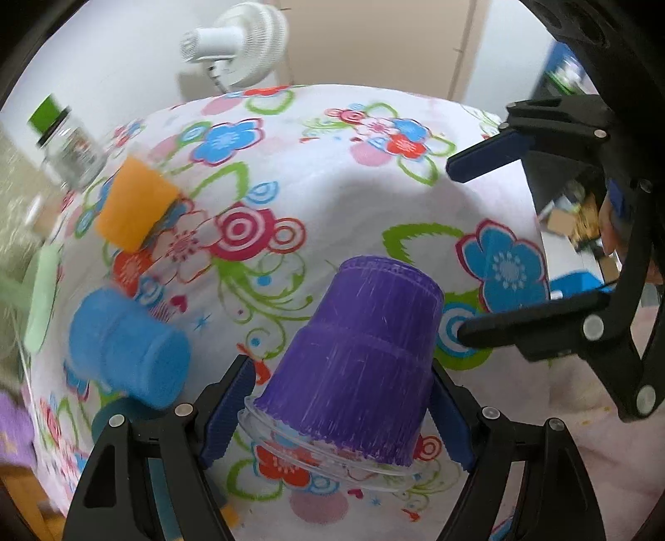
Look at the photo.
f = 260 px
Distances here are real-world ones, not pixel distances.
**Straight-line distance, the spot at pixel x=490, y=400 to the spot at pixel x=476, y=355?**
I'd say 3 cm.

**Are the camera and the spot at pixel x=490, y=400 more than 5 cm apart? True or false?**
True.

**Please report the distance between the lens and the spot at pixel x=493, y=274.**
Estimated at 16 cm.

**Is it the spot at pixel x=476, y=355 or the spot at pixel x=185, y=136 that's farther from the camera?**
The spot at pixel x=185, y=136 is the farther one.

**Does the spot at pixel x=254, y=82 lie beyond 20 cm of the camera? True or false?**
True.

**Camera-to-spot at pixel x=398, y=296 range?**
Around 9 cm.

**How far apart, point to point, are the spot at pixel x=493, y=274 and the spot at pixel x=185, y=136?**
Roughly 36 cm.

